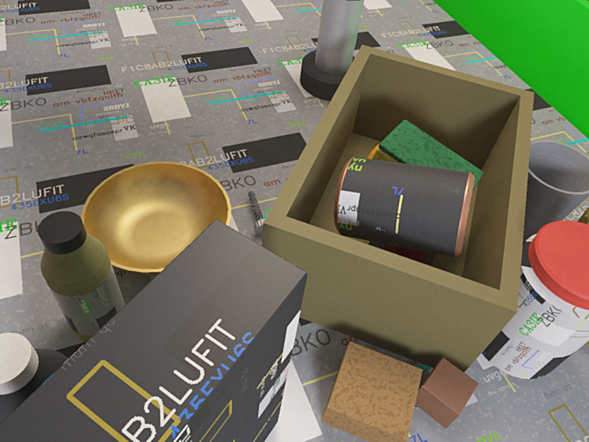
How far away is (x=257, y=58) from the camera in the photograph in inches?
29.65

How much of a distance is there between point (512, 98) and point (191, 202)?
1.225 ft

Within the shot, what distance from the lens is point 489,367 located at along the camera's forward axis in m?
0.456

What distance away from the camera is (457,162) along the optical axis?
0.493 metres

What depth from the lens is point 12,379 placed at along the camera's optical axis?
10.16 inches

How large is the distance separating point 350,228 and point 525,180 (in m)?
0.168

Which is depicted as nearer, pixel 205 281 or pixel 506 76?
pixel 205 281

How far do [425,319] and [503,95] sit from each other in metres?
0.290

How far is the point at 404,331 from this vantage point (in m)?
0.425

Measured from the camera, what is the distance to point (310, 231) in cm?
38.6

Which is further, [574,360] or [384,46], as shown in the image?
[384,46]

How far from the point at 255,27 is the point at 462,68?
0.345m

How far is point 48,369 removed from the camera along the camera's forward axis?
0.288 m

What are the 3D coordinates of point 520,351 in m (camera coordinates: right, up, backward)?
(0.193, -0.112, -0.419)

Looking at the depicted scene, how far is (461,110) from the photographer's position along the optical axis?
0.576 m

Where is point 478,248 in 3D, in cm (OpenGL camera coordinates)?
(18.3, -2.7, -48.7)

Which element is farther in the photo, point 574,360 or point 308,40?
point 308,40
